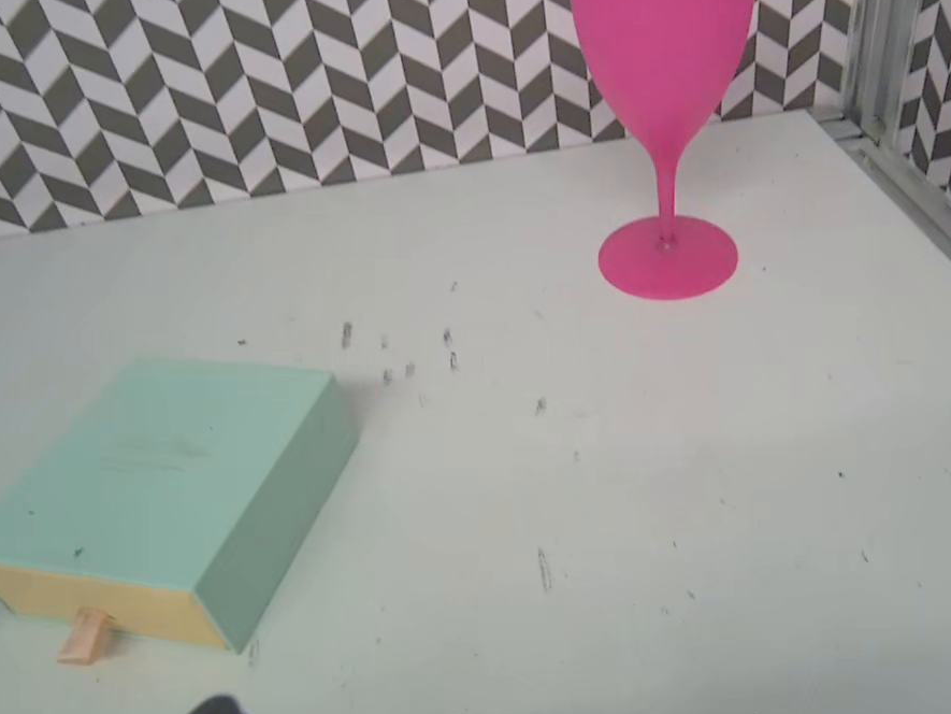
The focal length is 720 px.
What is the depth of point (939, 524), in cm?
26.6
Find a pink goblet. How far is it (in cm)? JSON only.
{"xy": [661, 22], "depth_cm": 29.5}
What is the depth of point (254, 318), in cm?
40.9
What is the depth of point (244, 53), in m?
0.49
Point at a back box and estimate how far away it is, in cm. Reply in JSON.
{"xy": [172, 468], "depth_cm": 26.8}
